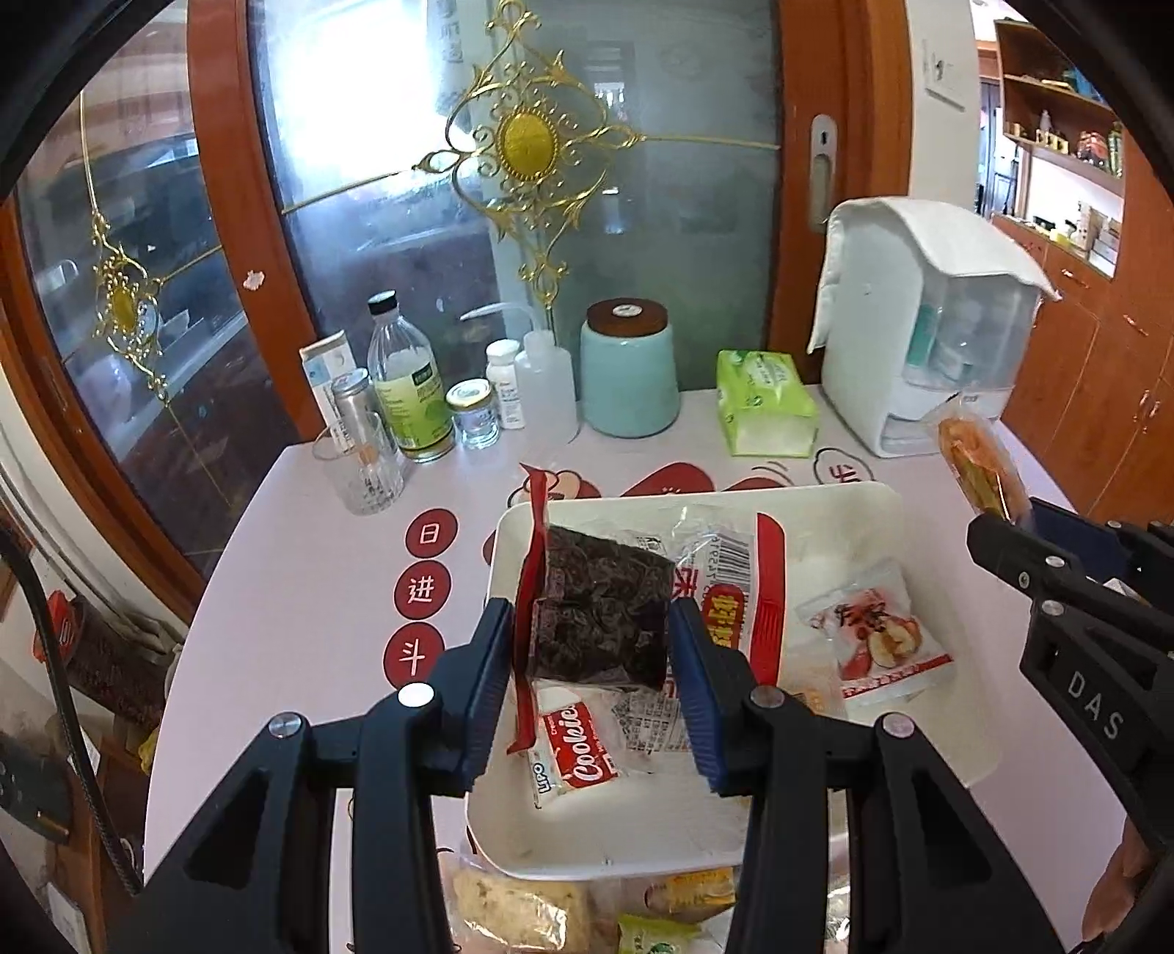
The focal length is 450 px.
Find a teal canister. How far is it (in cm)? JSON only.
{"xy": [625, 343], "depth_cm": 43.1}
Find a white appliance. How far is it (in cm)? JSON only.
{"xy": [939, 332], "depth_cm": 36.1}
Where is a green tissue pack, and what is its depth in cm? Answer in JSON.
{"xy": [768, 412], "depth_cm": 43.3}
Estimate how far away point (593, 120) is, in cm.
35.7
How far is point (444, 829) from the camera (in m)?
0.23
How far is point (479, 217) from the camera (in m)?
0.42
